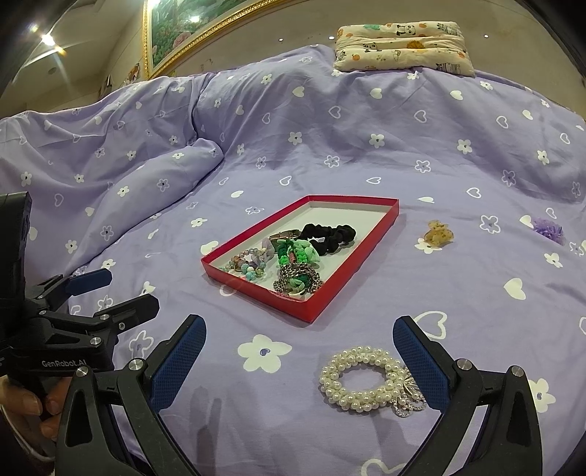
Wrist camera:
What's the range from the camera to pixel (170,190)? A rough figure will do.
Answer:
65 cm
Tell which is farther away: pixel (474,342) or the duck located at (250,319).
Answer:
I'd need a view that shows the duck, and this one doesn't.
